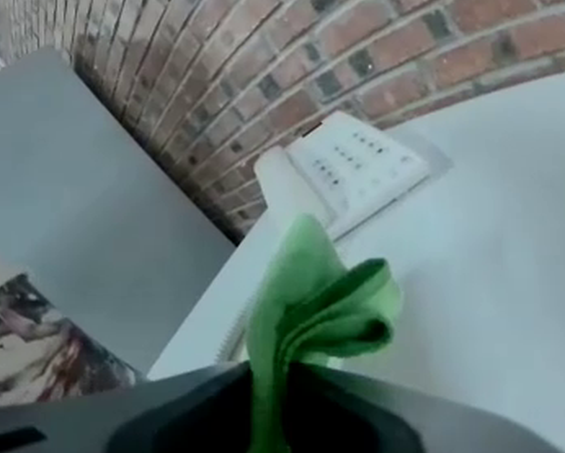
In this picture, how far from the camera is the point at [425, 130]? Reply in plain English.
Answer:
About 30.7 cm.
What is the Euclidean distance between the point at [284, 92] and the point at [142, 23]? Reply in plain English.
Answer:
The distance is about 37.9 cm.
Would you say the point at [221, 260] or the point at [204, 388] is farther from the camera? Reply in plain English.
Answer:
The point at [221, 260].
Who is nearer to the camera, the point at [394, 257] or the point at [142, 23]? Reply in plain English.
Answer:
The point at [394, 257] is nearer.
